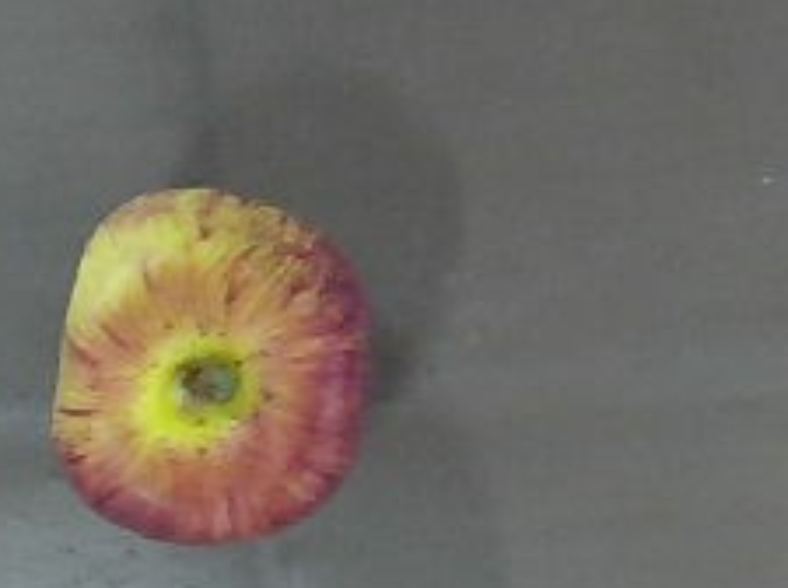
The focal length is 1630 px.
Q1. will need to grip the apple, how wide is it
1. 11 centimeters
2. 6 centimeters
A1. 2

